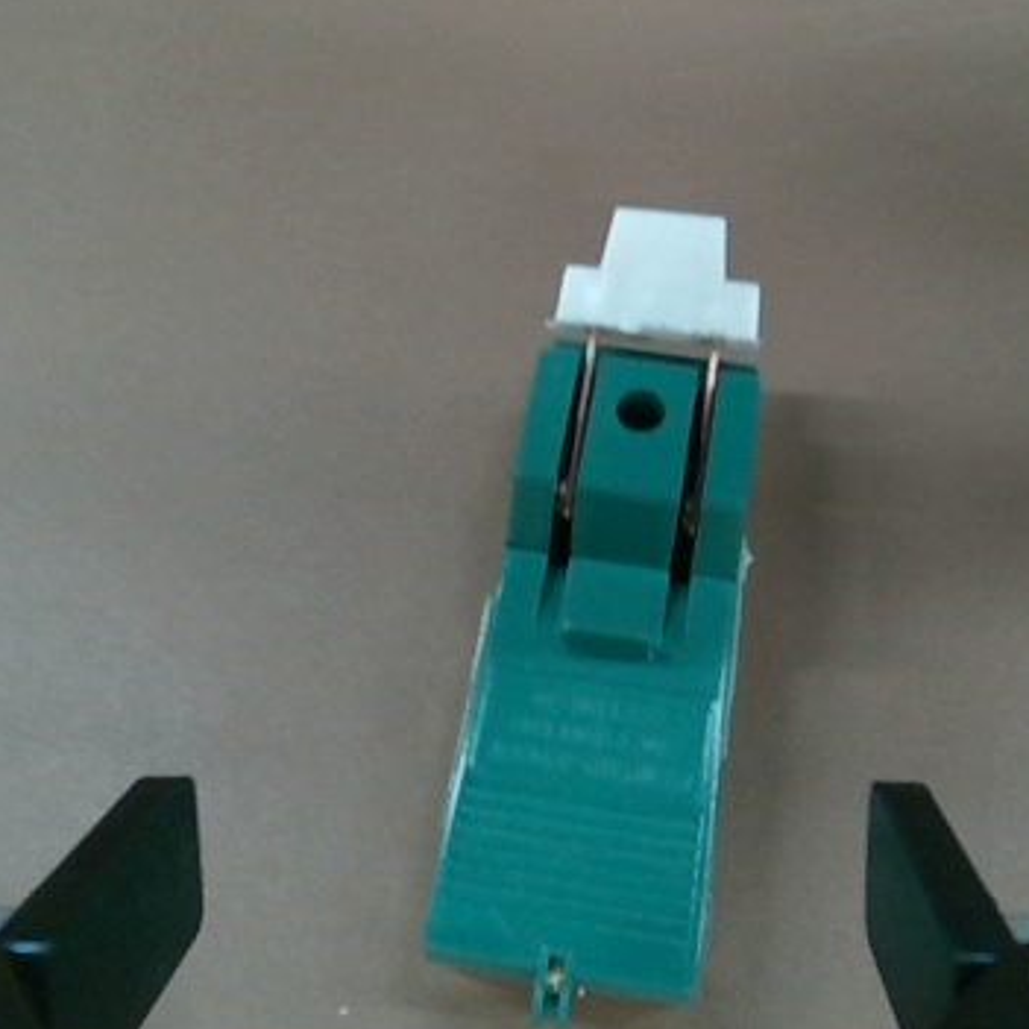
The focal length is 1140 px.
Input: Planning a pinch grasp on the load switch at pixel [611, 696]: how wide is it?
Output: Around 4.4 centimeters
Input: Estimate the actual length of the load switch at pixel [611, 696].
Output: Around 13.9 centimeters
